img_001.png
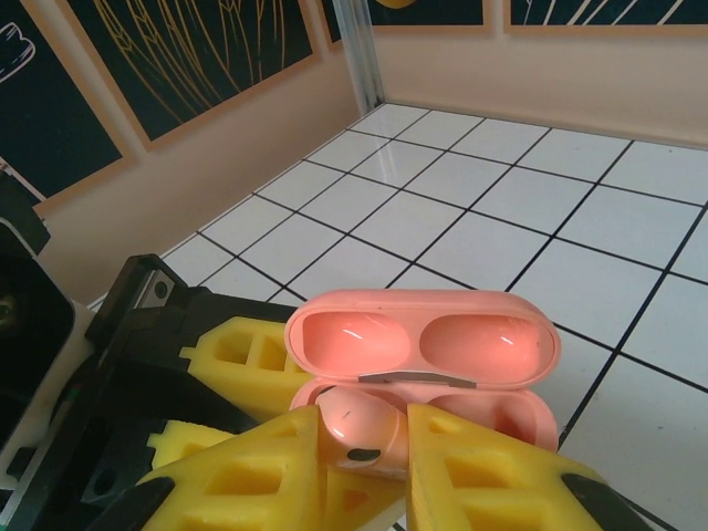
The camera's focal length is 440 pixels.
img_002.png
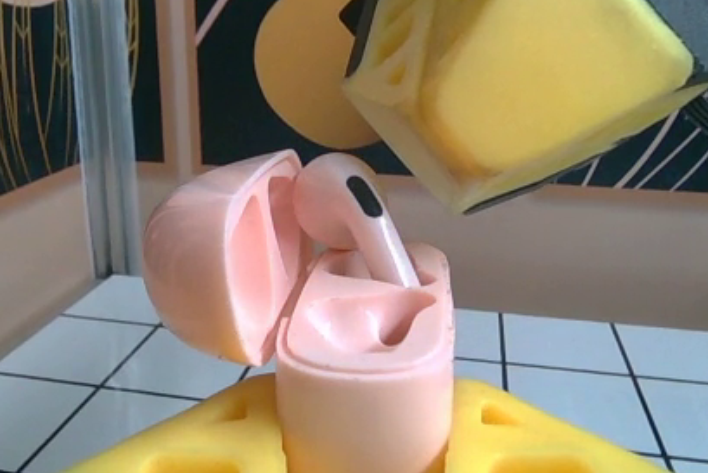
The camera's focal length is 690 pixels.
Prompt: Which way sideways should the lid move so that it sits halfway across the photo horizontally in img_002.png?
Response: right

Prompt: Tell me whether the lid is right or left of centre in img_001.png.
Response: right

